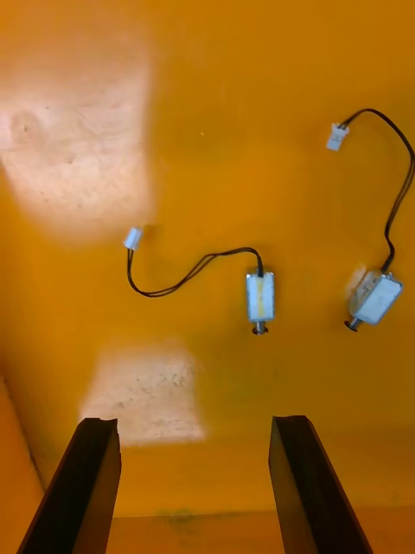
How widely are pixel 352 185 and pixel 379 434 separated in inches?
4.92

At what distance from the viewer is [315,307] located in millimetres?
149

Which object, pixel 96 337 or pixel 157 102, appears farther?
pixel 96 337

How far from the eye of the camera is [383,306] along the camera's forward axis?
5.31 inches

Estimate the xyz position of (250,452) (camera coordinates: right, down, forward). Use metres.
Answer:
(0.027, 0.096, 0.177)

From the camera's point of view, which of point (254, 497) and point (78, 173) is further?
point (254, 497)

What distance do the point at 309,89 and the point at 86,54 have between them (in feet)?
0.271

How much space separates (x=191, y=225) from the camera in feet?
0.464

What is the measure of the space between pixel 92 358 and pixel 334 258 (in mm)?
121

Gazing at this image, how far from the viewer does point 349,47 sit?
4.66 inches

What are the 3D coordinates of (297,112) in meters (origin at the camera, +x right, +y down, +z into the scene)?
(0.037, -0.058, 0.126)

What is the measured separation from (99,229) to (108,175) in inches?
0.91

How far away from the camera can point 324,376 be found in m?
0.160

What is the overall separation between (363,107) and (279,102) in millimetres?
31

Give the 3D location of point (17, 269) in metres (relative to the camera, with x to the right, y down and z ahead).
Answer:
(-0.082, 0.000, 0.152)

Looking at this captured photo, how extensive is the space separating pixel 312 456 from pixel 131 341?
9.9 centimetres

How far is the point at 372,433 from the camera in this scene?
0.552 feet

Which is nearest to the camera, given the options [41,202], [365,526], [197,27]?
[197,27]

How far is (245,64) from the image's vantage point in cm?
12.2

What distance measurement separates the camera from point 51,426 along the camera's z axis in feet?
0.589

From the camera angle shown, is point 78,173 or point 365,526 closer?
point 78,173

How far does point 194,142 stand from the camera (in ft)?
0.431

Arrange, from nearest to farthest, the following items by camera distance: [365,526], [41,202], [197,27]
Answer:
[197,27]
[41,202]
[365,526]
